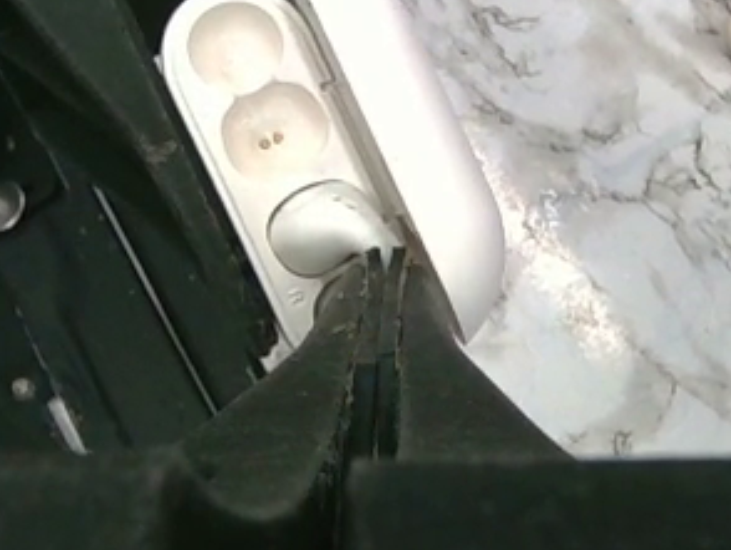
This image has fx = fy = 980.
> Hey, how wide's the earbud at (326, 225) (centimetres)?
Looks like 1.7 centimetres.
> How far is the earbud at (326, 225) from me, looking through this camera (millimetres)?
I'd say 148 millimetres.
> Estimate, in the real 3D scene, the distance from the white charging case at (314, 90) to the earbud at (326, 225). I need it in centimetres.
I'd say 2.2 centimetres.
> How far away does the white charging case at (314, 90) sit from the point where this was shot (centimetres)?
Roughly 15.5 centimetres from the viewpoint.
